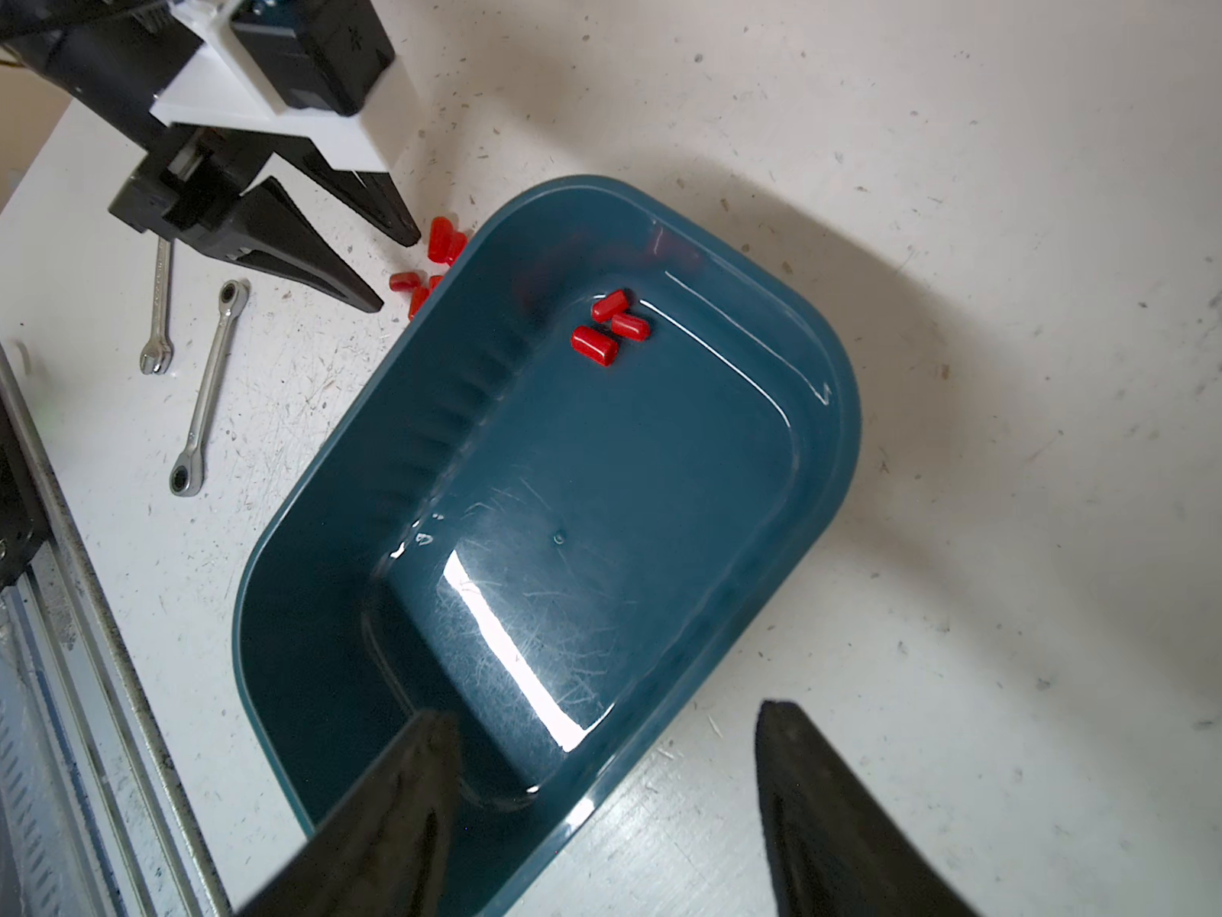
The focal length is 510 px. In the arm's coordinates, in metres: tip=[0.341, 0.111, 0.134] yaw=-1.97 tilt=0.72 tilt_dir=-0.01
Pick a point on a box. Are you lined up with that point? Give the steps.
Box: at (642, 493)
Going straight down, the gripper lands at: (683, 645)
Offset right in the picture ≈ -0.017 m
Offset up in the picture ≈ 0.058 m
Picture right, in the arm's axes = (cos(yaw), sin(yaw)) = (cos(-1.97), sin(-1.97)) = (-0.389, -0.921)
Picture up, in the arm's axes = (-sin(yaw), cos(yaw)) = (0.921, -0.389)
Move = offset right * picture right + offset up * picture up = -0.017 * (-0.389, -0.921) + 0.058 * (0.921, -0.389) = (0.060, -0.007) m
New position = tip + move = (0.341, 0.111) + (0.060, -0.007) = (0.401, 0.104) m
Distance to move = sqrt(0.060^2 + (-0.007)^2) = 0.060 m
Lined up (within 0.02 m)? 0.060 >= 0.02, so no
